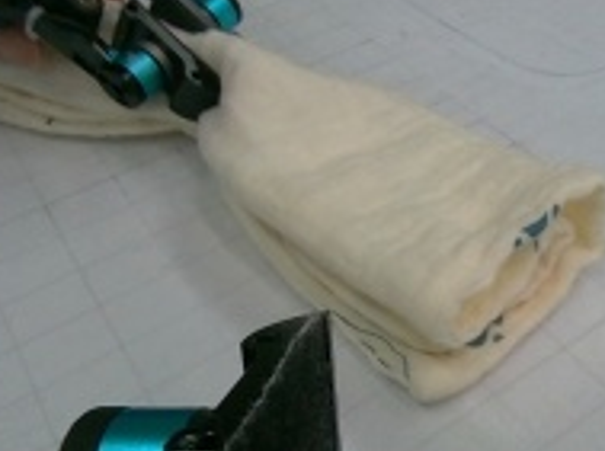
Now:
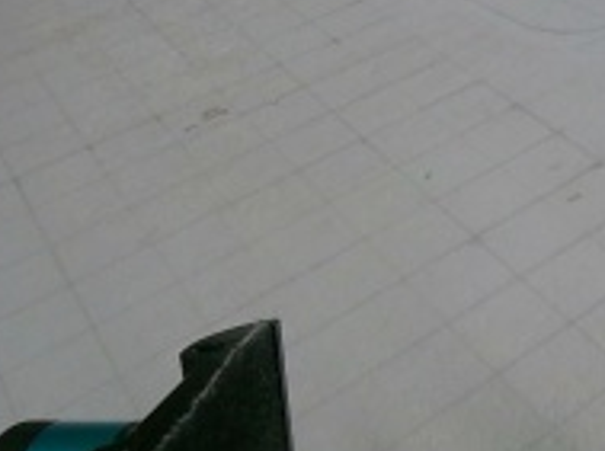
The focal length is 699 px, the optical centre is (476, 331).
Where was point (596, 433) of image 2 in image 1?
[586, 449]
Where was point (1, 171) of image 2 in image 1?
[32, 197]
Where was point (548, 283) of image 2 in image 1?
[543, 311]
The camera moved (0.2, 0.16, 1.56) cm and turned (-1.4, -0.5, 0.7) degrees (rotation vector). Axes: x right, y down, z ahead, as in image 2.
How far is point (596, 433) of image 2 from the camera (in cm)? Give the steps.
In image 1: (586, 449)
Lens distortion: small
With the camera's turn undone = (586, 449) rotated by (1.4, 0.5, -0.7) degrees = (593, 430)
Disparity in x = 593 - 596 = -3 px, too small to triangulate
Depth ≈ 15.2 cm
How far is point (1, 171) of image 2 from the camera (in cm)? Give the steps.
In image 1: (32, 197)
Lens distortion: small
With the camera's turn undone = (32, 197) rotated by (1.4, 0.5, -0.7) degrees = (37, 185)
Disparity in x = 37 - 1 = 36 px
Pixels from centre = 37 - 476 = -439 px
Depth = (focal length · move right - pixels from centre · move ahead) / disparity = (699 · 0.2 - (-439) · 1.56) / 36 = (139.8 - (-684.84)) / 36 = 824.64 / 36 = 22.9 cm
